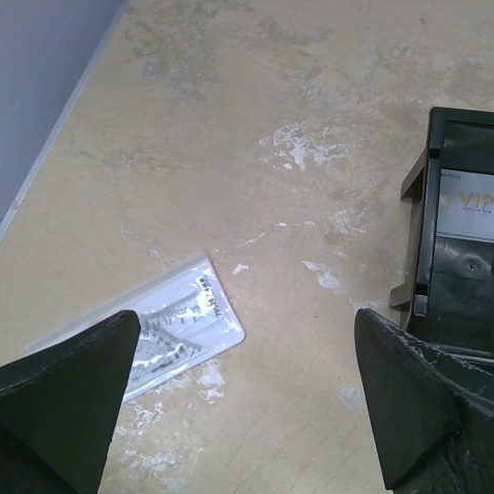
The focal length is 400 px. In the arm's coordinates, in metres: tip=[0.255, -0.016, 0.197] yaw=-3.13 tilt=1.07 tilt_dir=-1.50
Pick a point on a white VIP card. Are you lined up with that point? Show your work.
White VIP card: at (491, 208)
Spot straight below the gripper: (279, 335)
Gap right in the picture ≈ 0.171 m
Gap up in the picture ≈ 0.098 m
Picture right, in the arm's axes = (cos(yaw), sin(yaw)) = (cos(-3.13), sin(-3.13)) = (-1.000, -0.012)
Picture up, in the arm's axes = (-sin(yaw), cos(yaw)) = (0.012, -1.000)
Move = gap right · picture right + gap up · picture up = 0.171 · (-1.000, -0.012) + 0.098 · (0.012, -1.000) = (-0.170, -0.100) m
Target = tip + move = (0.255, -0.016) + (-0.170, -0.100) = (0.085, -0.116) m
Distance to move = √((-0.170)² + (-0.100)²) = 0.197 m
Lined up (within 0.02 m)? 0.197 ≥ 0.02, so no
